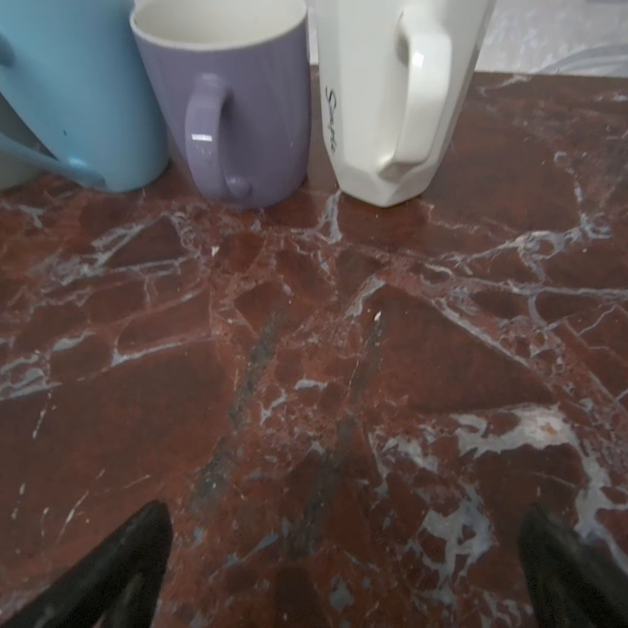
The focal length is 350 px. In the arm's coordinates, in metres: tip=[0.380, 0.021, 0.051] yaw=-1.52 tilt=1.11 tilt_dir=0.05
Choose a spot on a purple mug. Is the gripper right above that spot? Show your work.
Purple mug: pixel (229, 108)
Spot straight below the gripper: (333, 540)
Offset right in the picture ≈ -0.049 m
Offset up in the picture ≈ 0.159 m
Picture right, in the arm's axes = (cos(yaw), sin(yaw)) = (cos(-1.52), sin(-1.52)) = (0.051, -0.999)
Picture up, in the arm's axes = (-sin(yaw), cos(yaw)) = (0.999, 0.051)
Move = offset right × picture right + offset up × picture up = -0.049 × (0.051, -0.999) + 0.159 × (0.999, 0.051) = (0.156, 0.057) m
Target = tip + move = (0.380, 0.021) + (0.156, 0.057) = (0.536, 0.078) m
Distance to move = √(0.156² + 0.057²) = 0.166 m
Lined up (within 0.02 m)? 0.166 ≥ 0.02, so no
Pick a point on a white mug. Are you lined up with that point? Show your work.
White mug: pixel (388, 93)
Spot straight below the gripper: (333, 540)
Offset right in the picture ≈ 0.025 m
Offset up in the picture ≈ 0.159 m
Picture right, in the arm's axes = (cos(yaw), sin(yaw)) = (cos(-1.52), sin(-1.52)) = (0.051, -0.999)
Picture up, in the arm's axes = (-sin(yaw), cos(yaw)) = (0.999, 0.051)
Move = offset right × picture right + offset up × picture up = 0.025 × (0.051, -0.999) + 0.159 × (0.999, 0.051) = (0.160, -0.017) m
Target = tip + move = (0.380, 0.021) + (0.160, -0.017) = (0.540, 0.004) m
Distance to move = √(0.160² + (-0.017)²) = 0.161 m
Lined up (within 0.02 m)? 0.161 ≥ 0.02, so no
